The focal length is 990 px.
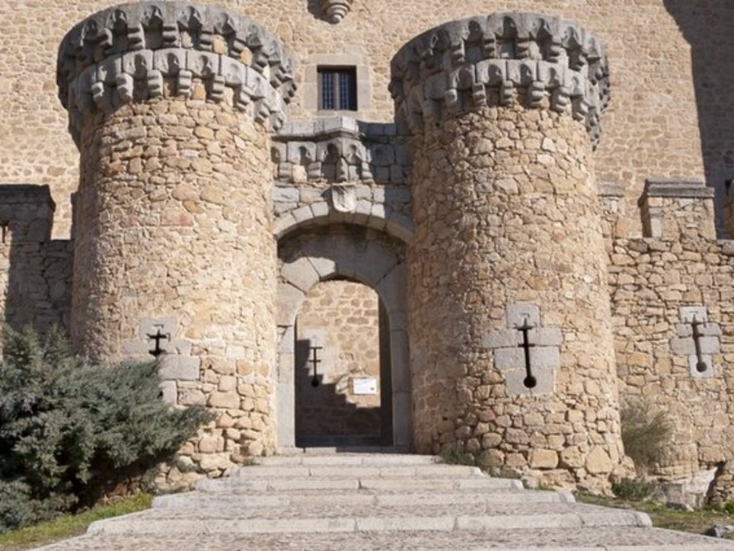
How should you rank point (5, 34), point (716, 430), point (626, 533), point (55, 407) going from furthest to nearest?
point (5, 34) > point (716, 430) > point (55, 407) > point (626, 533)

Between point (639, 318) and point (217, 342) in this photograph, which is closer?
point (217, 342)

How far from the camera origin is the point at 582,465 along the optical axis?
32.6 ft

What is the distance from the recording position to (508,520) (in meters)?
7.29

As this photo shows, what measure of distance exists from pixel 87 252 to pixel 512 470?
491 cm

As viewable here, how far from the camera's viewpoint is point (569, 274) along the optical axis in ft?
34.5

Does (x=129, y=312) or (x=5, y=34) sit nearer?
(x=129, y=312)

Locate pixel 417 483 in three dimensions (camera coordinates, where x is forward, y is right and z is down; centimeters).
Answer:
(886, 45, 186)

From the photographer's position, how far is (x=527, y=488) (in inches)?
371

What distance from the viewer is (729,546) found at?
646 centimetres

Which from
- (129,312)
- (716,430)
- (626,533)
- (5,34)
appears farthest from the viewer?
(5,34)

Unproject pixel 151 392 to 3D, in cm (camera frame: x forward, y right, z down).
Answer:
(914, -200, 109)

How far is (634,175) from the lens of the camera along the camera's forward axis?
19.0 metres

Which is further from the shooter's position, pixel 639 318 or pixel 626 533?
pixel 639 318

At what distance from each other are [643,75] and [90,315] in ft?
44.0

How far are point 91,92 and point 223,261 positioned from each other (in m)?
2.44

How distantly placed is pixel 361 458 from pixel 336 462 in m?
0.29

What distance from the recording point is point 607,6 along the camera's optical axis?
20038 mm

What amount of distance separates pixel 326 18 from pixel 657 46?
663 centimetres

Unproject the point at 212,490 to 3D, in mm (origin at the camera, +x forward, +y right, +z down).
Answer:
(8719, -1365, 1901)

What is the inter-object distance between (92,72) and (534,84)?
482 cm

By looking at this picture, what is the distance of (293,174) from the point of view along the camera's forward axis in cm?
1145

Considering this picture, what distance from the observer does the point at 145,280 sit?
389 inches
